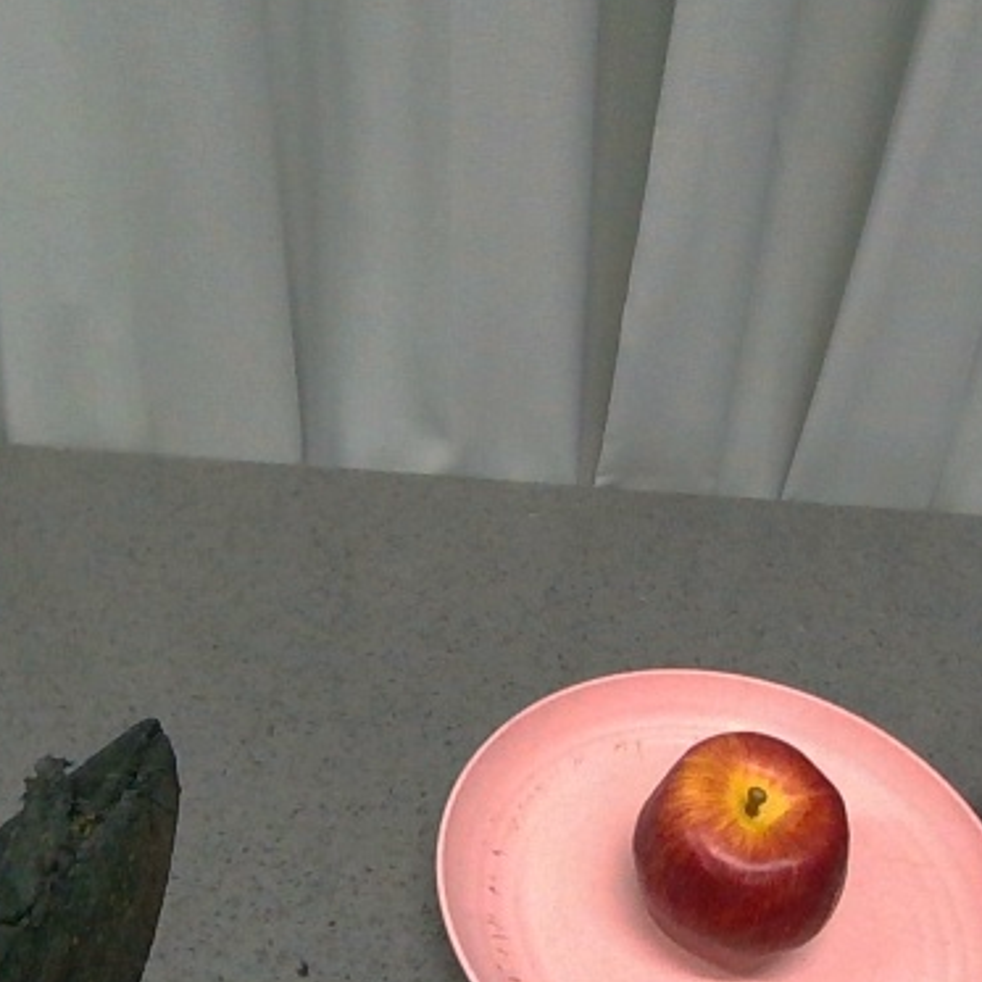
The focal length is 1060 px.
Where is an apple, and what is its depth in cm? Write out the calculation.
Position in the image: (738, 843)
Edges: (664, 930), (822, 771)
Size in the image = sqrt((822 - 664)**2 + (930 - 771)**2) = 224 px
Actual size ~ 8.3 cm
Distance from the camera = focal length * actual size / size in the image = 1060 * 8.3 / 224 = 39.3 cm
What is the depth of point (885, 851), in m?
0.448
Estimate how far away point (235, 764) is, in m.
0.488
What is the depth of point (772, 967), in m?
0.402
